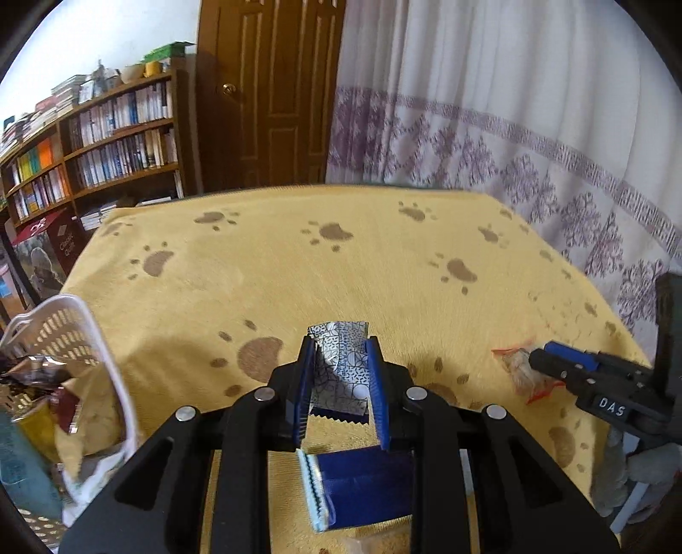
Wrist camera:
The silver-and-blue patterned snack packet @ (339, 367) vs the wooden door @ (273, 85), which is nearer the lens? silver-and-blue patterned snack packet
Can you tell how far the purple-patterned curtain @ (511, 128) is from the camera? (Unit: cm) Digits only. 47.4
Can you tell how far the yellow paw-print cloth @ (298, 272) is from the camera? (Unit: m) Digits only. 0.271
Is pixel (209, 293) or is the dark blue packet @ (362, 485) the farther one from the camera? pixel (209, 293)
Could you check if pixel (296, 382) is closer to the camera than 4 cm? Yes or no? no
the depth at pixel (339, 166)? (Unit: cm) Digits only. 132.6
